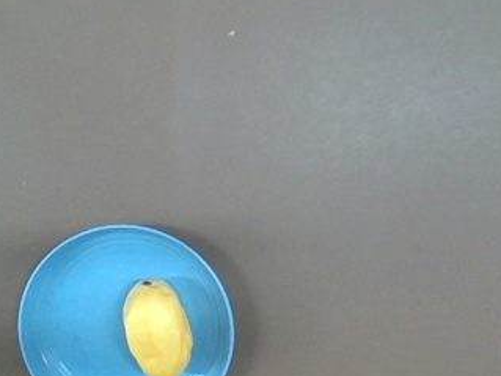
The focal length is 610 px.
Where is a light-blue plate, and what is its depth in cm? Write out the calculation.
Position in the image: (73, 342)
Edges: (19, 329), (233, 329)
Size in the image = 233 − 19 = 214 px
Actual size ≈ 19.6 cm
Distance = focal length × actual size ÷ size in the image = 610 × 19.6 ÷ 214 = 55.9 cm
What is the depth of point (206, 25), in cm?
52.8
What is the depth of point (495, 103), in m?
0.535
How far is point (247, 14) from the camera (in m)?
0.526
